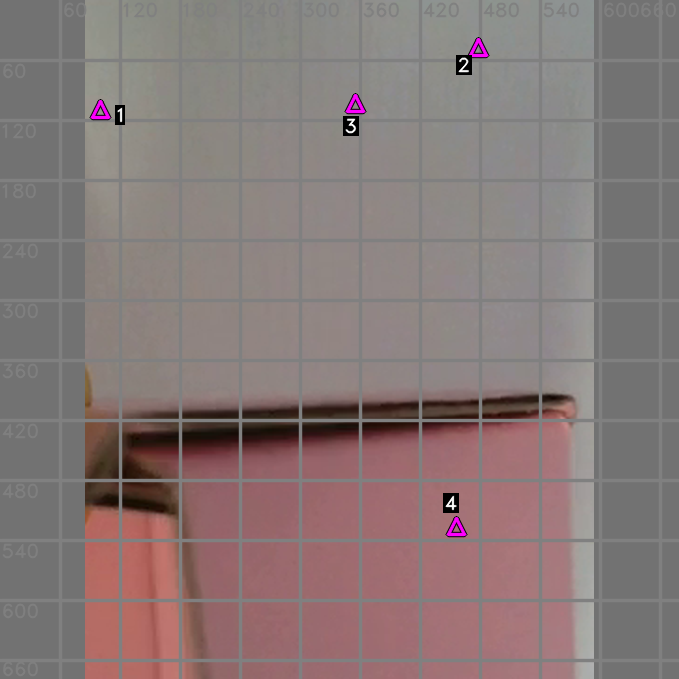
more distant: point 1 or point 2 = point 2
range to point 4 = 64 mm
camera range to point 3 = 200 mm
